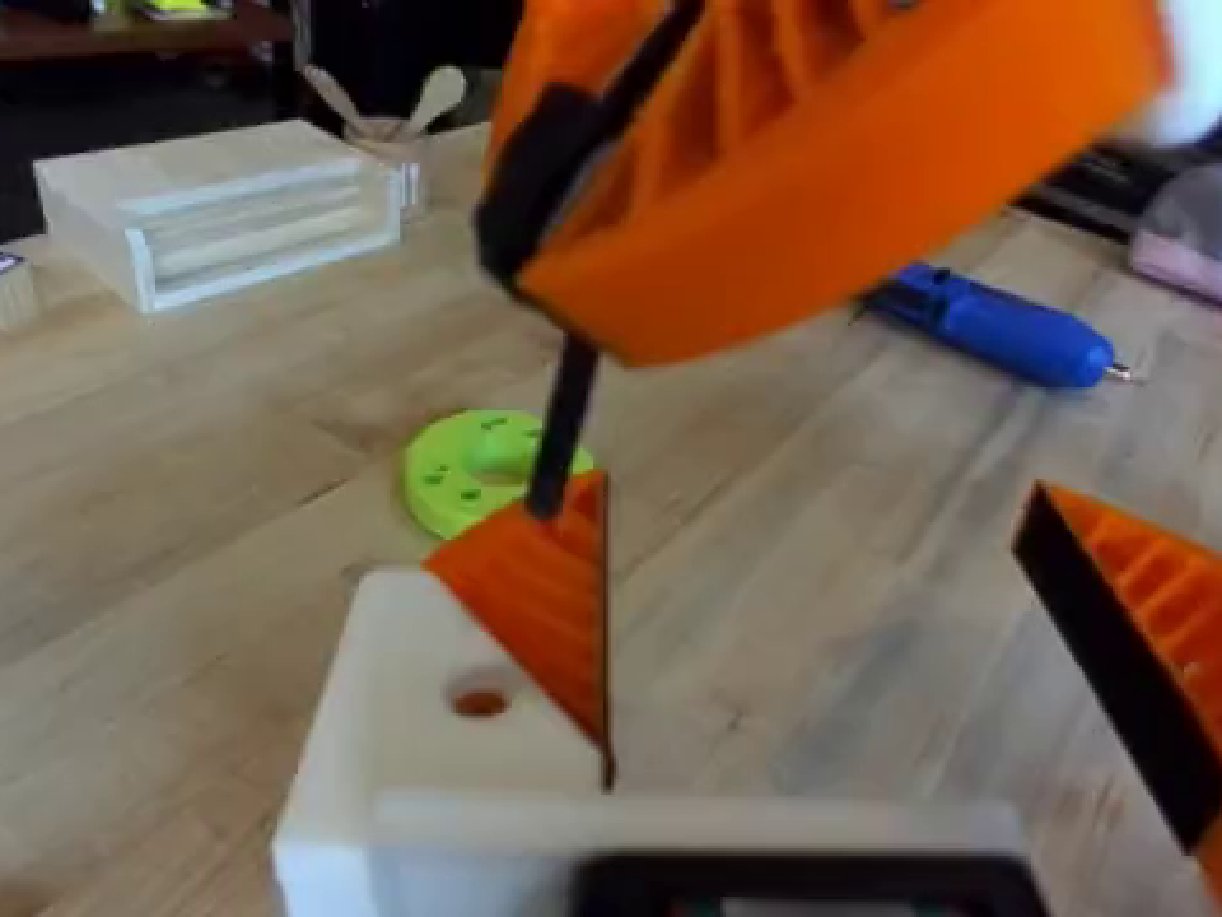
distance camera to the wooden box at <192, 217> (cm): 55.8
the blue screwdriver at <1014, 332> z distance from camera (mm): 599
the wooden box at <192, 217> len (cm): 21.0
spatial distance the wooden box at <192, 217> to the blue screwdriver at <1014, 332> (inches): 20.4
